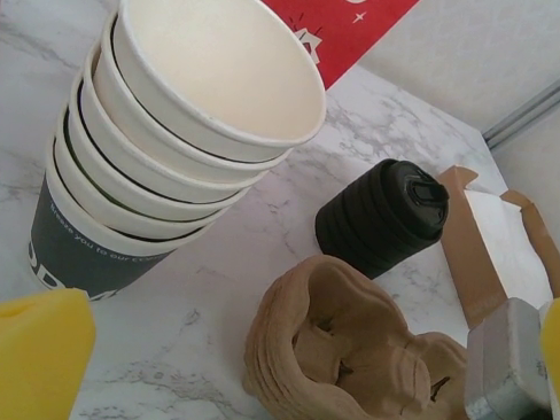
Side of the top cup at column 219, row 70 the gripper is on (as seen in the image): right
To reach the dark paper cup at column 77, row 253, the top cup at column 219, row 70 would have to move horizontally in the image, toward the left.
Along the image's vertical axis, the top cup at column 219, row 70 is displaced from the dark paper cup at column 77, row 253 in this direction: up.
